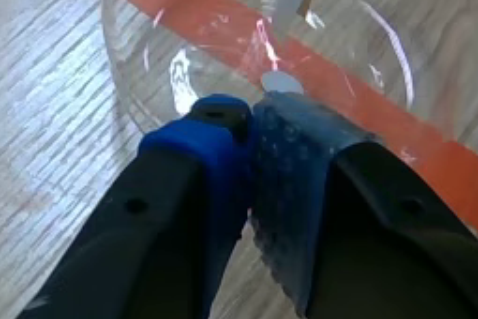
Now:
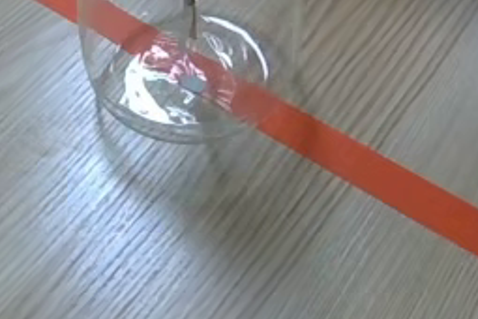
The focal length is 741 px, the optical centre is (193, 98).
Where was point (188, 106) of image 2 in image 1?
hidden
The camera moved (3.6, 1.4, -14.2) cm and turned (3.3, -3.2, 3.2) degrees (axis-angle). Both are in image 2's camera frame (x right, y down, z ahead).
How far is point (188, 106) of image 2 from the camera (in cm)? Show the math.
Match in image 1: hidden, so can't triangulate
Estimated depth ≈ 29.6 cm
